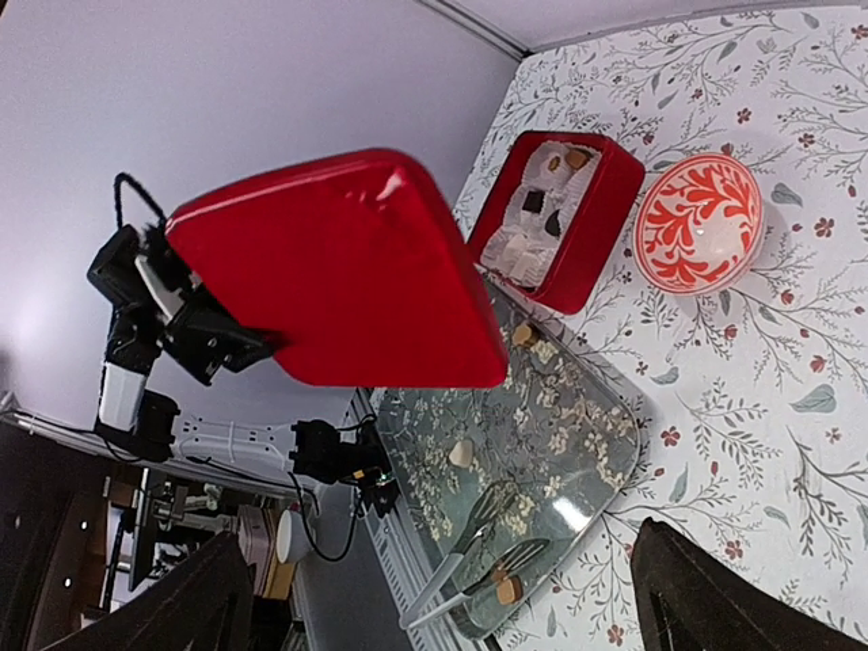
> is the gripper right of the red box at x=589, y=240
nope
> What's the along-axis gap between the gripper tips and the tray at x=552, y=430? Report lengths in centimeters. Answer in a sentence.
Depth-wise, along the approach, the tray at x=552, y=430 lies in front of the fingers by 28.4 cm.
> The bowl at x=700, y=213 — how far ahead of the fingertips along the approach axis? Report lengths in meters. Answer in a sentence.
The approach depth from the fingertips to the bowl at x=700, y=213 is about 0.276 m.
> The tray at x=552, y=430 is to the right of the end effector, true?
yep
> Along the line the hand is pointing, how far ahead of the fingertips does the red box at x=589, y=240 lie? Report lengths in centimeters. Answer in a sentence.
The approach depth from the fingertips to the red box at x=589, y=240 is about 36.0 cm.
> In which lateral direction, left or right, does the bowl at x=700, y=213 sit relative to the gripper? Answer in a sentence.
With the gripper as reference, the bowl at x=700, y=213 sits to the right.
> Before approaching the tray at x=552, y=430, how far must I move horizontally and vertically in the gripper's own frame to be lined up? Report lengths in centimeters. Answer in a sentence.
The gripper should go 11.2 cm to the right and 19.0 cm down.
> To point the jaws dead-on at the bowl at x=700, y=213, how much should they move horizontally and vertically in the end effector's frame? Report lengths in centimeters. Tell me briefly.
Shift 21.7 cm to the right and 2.8 cm up.
